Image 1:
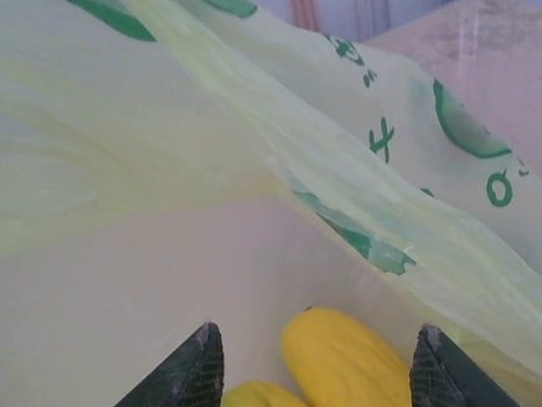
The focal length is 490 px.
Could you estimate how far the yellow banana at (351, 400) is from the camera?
The yellow banana at (351, 400) sits about 10.0 inches away.
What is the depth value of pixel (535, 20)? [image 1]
The depth is 20.6 inches.
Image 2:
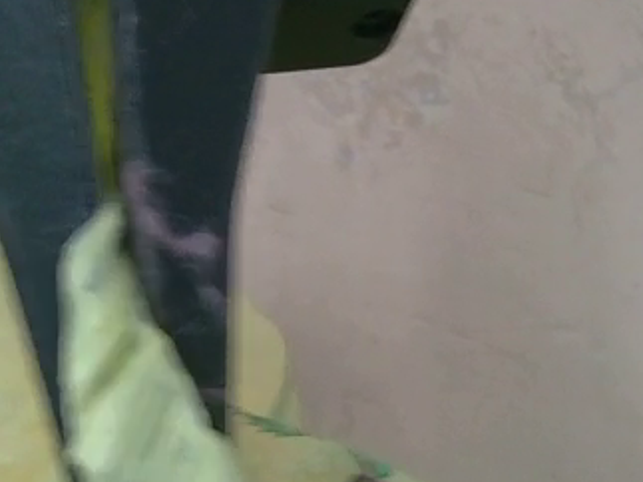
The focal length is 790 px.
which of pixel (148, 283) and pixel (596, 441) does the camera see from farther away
It would be pixel (596, 441).
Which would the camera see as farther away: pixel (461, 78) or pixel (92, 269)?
It would be pixel (461, 78).
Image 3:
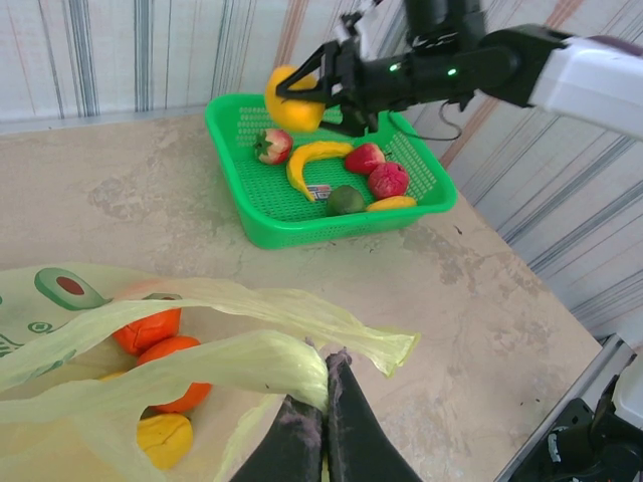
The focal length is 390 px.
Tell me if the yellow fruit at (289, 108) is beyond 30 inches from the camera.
No
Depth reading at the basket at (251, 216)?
Close to 18.5 inches.
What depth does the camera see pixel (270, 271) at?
It's about 21.4 inches away.
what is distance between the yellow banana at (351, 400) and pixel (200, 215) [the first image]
~8.9 inches
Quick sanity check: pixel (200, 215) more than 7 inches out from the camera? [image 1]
Yes
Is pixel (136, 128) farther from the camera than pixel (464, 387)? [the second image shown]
No
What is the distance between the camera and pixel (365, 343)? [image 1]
It's roughly 11.1 inches from the lens.
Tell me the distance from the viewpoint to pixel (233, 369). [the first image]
It's roughly 13.1 inches from the lens.
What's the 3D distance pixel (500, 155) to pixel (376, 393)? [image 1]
Close to 5.4 inches.
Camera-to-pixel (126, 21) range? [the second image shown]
2.4 inches from the camera.
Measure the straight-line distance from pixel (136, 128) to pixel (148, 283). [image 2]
~0.5 inches
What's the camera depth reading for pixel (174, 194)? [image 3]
22.3 inches, roughly.
